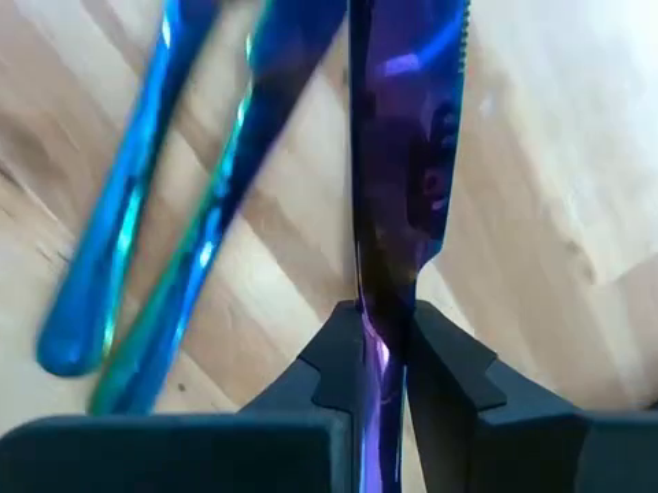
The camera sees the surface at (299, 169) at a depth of 13.3 centimetres.
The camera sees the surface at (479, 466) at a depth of 6.2 centimetres.
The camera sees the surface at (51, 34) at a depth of 11.3 centimetres.
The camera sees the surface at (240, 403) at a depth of 15.9 centimetres.
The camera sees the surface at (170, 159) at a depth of 12.7 centimetres.
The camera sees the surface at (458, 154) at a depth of 13.9 centimetres.
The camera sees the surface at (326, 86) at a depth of 12.7 centimetres.
